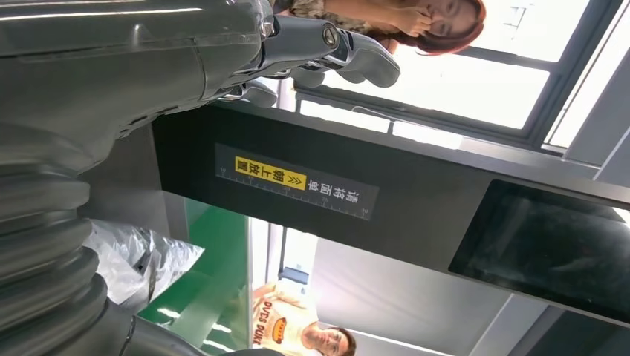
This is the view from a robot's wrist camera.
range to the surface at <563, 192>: 199mm.
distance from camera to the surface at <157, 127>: 273mm.
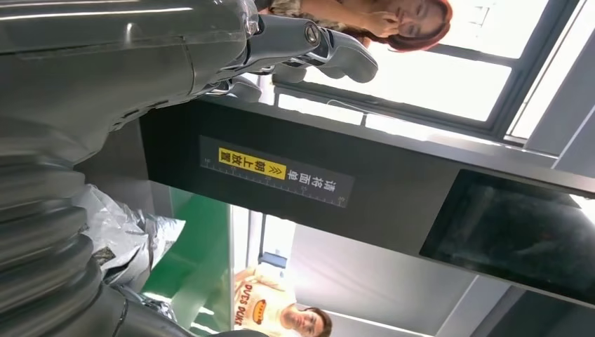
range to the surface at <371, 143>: 221mm.
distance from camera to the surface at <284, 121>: 233mm.
